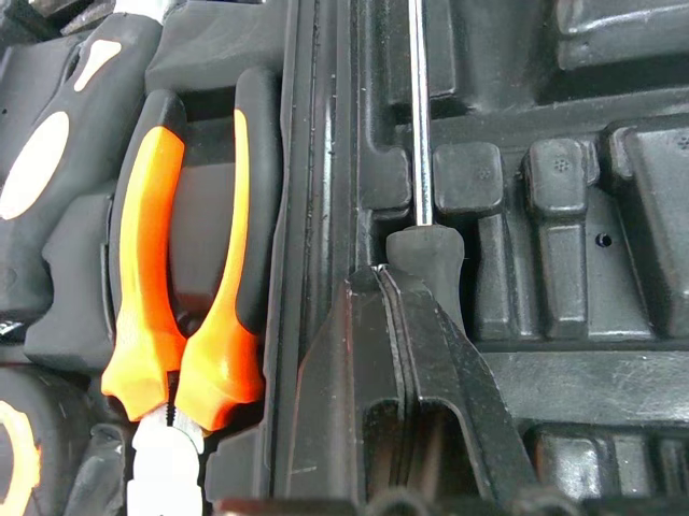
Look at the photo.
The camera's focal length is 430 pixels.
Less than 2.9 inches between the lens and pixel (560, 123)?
no
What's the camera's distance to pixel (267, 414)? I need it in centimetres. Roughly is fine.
9 centimetres
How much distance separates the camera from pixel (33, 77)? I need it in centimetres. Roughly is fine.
16 centimetres
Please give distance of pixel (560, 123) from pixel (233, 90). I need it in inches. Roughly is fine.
4 inches
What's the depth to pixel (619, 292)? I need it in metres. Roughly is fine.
0.10 metres
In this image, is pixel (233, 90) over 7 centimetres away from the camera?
yes
